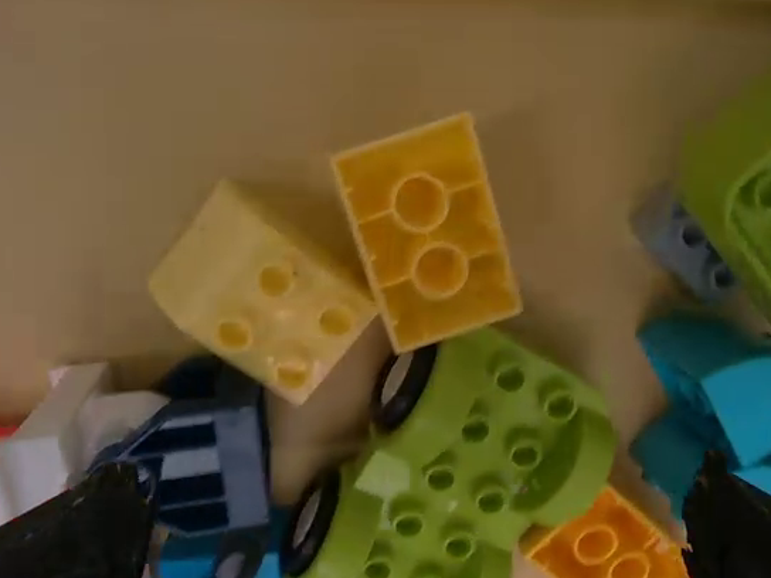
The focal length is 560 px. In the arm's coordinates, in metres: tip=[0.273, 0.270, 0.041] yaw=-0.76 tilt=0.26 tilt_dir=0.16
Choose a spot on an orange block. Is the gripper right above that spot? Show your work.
Orange block: pixel (427, 228)
Where the gripper would land: (377, 364)
Offset right in the image ≈ 0.011 m
Offset up in the image ≈ 0.041 m
Image right, in the arm's axes = (cos(yaw), sin(yaw)) = (cos(-0.76), sin(-0.76)) = (0.725, -0.689)
Image up, in the arm's axes = (-sin(yaw), cos(yaw)) = (0.689, 0.725)
Move = offset right · image right + offset up · image up = 0.011 · (0.725, -0.689) + 0.041 · (0.689, 0.725) = (0.036, 0.022) m
Target = tip + move = (0.273, 0.270) + (0.036, 0.022) = (0.309, 0.292) m
Length of the move = √(0.036² + 0.022²) = 0.042 m
Lined up (within 0.02 m)? 0.042 ≥ 0.02, so no
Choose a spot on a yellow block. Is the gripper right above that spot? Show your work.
Yellow block: pixel (264, 293)
Where the gripper would land: (377, 364)
Offset right in the image ≈ -0.028 m
Offset up in the image ≈ 0.026 m
Image right, in the arm's axes = (cos(yaw), sin(yaw)) = (cos(-0.76), sin(-0.76)) = (0.725, -0.689)
Image up, in the arm's axes = (-sin(yaw), cos(yaw)) = (0.689, 0.725)
Move = offset right · image right + offset up · image up = -0.028 · (0.725, -0.689) + 0.026 · (0.689, 0.725) = (-0.002, 0.038) m
Target = tip + move = (0.273, 0.270) + (-0.002, 0.038) = (0.271, 0.308) m
Length of the move = √((-0.002)² + 0.038²) = 0.038 m
Lined up (within 0.02 m)? 0.038 ≥ 0.02, so no
